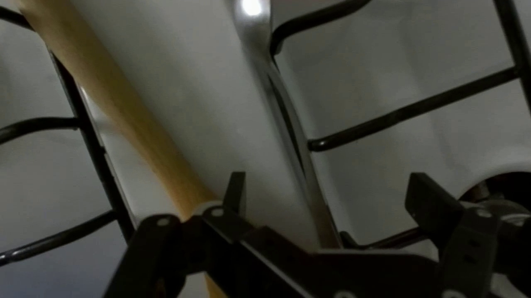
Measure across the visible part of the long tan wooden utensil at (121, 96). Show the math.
Real size: about 2.1 cm
Edges: (102, 111), (133, 87)
Size in the image = sqrt((133 - 102)^2 + (111 - 87)^2) = 39 px
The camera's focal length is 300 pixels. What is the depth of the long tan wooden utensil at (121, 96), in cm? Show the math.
Depth = focal length * real size / size in the image = 300 * 2.1 / 39 = 16.2 cm
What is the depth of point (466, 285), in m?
0.072
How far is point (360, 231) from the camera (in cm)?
20.4
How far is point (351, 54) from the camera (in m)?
0.197
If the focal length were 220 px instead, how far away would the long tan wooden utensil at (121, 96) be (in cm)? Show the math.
Depth = focal length * real size / size in the image = 220 * 2.1 / 39 = 11.8 cm
